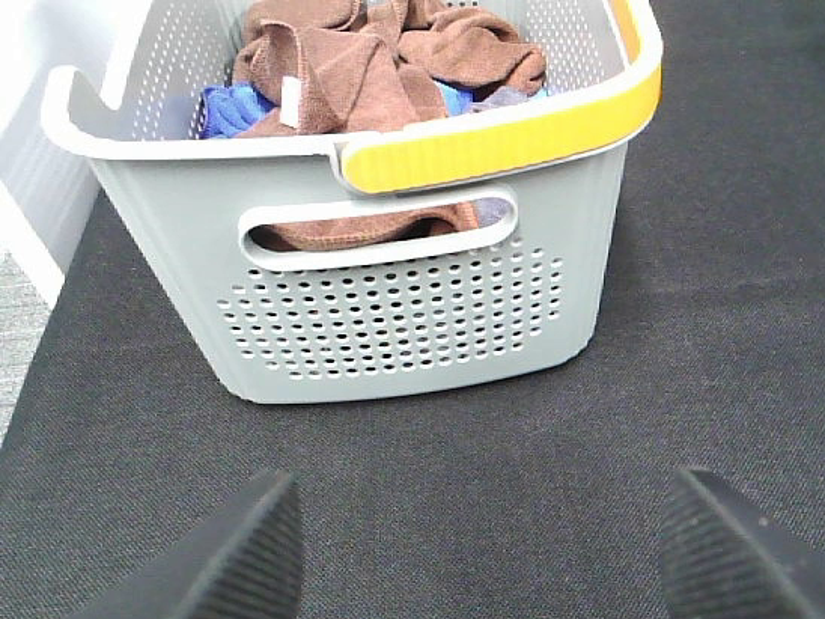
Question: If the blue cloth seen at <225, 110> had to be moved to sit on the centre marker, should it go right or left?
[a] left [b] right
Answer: [b] right

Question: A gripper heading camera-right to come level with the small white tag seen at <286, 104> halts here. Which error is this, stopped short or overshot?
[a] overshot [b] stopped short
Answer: [a] overshot

